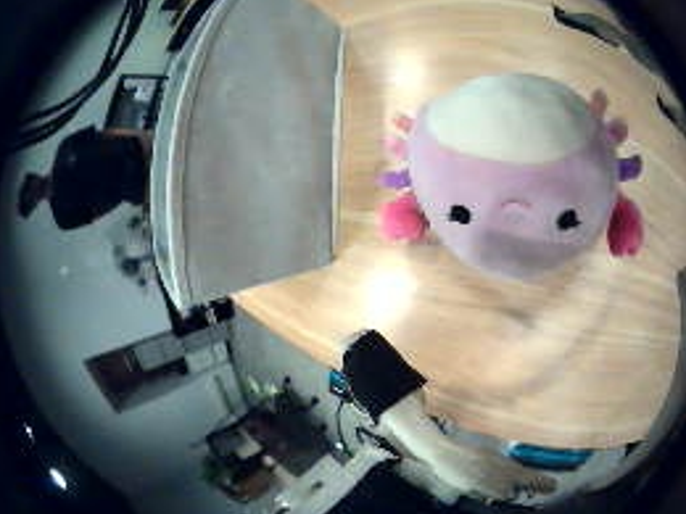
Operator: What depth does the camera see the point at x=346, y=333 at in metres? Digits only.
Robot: 0.242
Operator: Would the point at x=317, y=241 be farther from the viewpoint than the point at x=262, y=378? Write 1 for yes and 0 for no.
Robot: 0
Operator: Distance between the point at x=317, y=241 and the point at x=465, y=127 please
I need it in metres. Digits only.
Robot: 0.164
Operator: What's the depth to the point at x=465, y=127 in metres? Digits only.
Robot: 0.064
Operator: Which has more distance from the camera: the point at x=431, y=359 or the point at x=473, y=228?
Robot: point at x=431, y=359
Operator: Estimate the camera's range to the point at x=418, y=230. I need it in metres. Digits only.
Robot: 0.132
